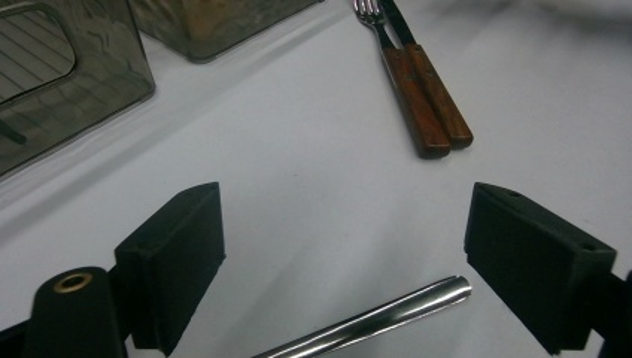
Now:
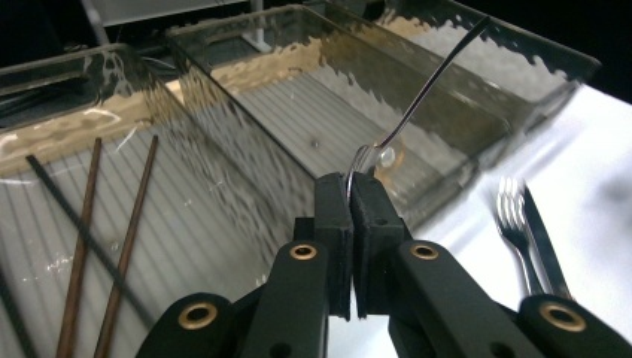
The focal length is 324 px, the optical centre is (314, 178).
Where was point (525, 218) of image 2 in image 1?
[380, 6]
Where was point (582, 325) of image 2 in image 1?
on the gripper
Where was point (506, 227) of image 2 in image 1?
[363, 14]
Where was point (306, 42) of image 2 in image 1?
out of view
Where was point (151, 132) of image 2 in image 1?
out of view
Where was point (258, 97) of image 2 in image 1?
out of view
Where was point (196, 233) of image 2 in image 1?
[15, 39]
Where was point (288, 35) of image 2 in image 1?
out of view
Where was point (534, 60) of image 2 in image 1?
out of view
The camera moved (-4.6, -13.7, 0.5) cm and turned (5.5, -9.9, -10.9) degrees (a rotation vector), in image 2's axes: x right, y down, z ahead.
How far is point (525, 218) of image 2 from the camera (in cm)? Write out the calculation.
In image 1: (380, 6)
Lens distortion: small
With the camera's turn undone = (380, 6) rotated by (-5.5, 9.9, 10.9) degrees = (466, 56)
Shift in y = 56 − 218 = -162 px
Pixels from centre = 56 − 178 = -122 px
Depth = (focal length × move down − pixels from centre × move ahead) ÷ shift = (324 × (-13.7) − (-122) × 0.5) ÷ (-162) = (-4438.8 − (-61)) ÷ (-162) = -4377.8 ÷ (-162) = 27.0 cm
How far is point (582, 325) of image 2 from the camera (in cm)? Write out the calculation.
In image 1: it moves with the camera, so can't triangulate
Estimated depth ≈ 5.3 cm
